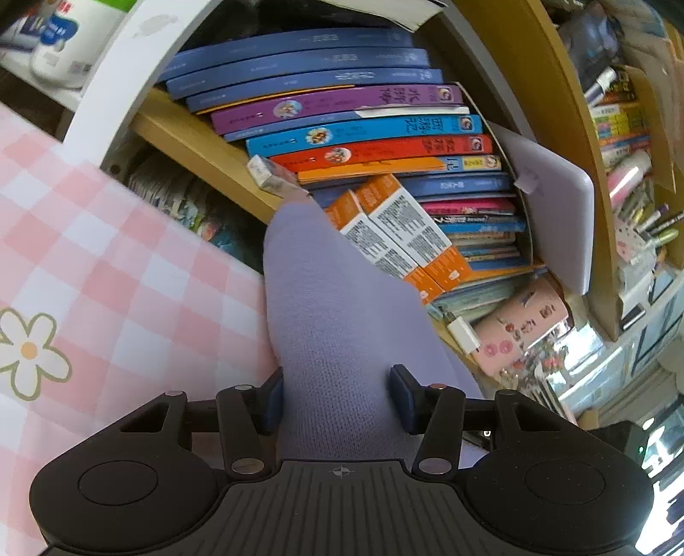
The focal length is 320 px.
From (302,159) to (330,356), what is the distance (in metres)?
0.21

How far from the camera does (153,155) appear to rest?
0.24 m

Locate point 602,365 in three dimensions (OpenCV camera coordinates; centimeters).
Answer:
(65.8, 17.6, 59.6)

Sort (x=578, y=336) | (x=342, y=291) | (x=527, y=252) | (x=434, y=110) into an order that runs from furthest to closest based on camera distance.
(x=578, y=336)
(x=527, y=252)
(x=434, y=110)
(x=342, y=291)

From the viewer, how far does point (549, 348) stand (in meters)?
0.58

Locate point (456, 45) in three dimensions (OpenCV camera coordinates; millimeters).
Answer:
(132, -292, 269)

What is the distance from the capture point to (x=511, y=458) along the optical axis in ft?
0.18

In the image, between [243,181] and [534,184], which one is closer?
[243,181]

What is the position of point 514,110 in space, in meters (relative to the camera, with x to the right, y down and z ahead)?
(0.214, -0.230, 0.308)

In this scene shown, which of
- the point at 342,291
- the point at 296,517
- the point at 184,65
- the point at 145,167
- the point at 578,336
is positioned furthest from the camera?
the point at 578,336

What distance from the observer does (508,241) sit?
40.8 cm

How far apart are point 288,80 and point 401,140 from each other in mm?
123

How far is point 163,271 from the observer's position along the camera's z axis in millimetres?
158

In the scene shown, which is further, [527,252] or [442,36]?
[527,252]

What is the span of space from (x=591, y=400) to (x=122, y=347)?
3.07m

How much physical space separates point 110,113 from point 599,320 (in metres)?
0.92

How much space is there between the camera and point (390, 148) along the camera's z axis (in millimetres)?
285

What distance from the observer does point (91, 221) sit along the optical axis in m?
0.13

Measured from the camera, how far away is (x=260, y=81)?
220 millimetres

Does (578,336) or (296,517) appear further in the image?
(578,336)

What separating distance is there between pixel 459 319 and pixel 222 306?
333mm

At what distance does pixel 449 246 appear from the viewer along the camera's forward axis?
306 mm

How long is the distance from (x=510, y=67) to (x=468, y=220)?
19.6 cm
